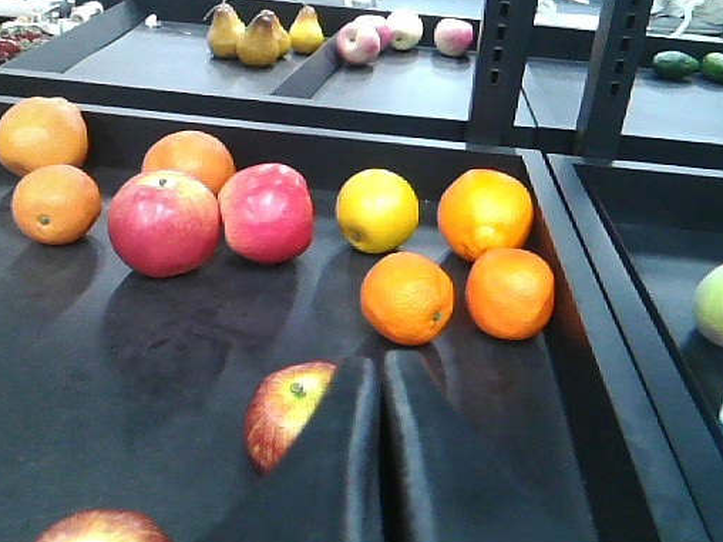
Operator: Depth to the spot at pixel 60,54, please. Use meters. Answer in JSON.
Robot: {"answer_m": 1.20}
Operator: Depth to the spot at pixel 434,468, please. Use meters. Answer in JSON.
Robot: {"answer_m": 0.08}
Operator: Depth to the spot at pixel 224,245, please. Use meters. Answer in JSON.
Robot: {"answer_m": 0.71}
Operator: Depth to the spot at pixel 256,46, please. Use meters. Answer in JSON.
Robot: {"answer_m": 1.27}
Operator: Depth to the spot at pixel 382,511, please. Use meters. Answer in JSON.
Robot: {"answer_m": 0.11}
